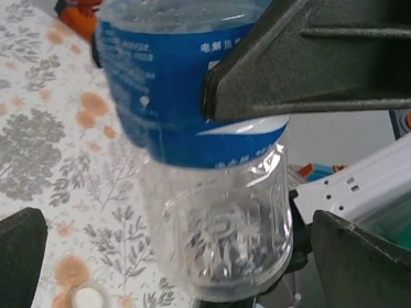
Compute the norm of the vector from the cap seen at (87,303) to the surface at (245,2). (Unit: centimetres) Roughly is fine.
I get 40 centimetres.
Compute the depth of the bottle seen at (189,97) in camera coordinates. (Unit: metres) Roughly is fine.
Roughly 0.12 metres.
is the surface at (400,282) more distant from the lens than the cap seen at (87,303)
No.
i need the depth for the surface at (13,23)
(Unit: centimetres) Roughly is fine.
65 centimetres from the camera.
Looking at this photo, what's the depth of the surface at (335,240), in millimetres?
Around 125 millimetres.
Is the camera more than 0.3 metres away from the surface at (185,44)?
No.
